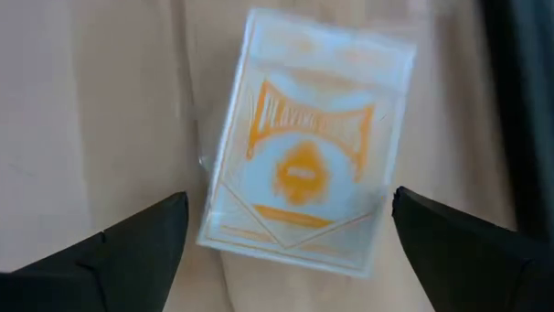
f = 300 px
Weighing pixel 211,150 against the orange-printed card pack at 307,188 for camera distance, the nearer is the orange-printed card pack at 307,188.
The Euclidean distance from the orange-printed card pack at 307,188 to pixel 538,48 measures 0.12 meters.
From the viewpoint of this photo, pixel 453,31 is 0.14 meters away.
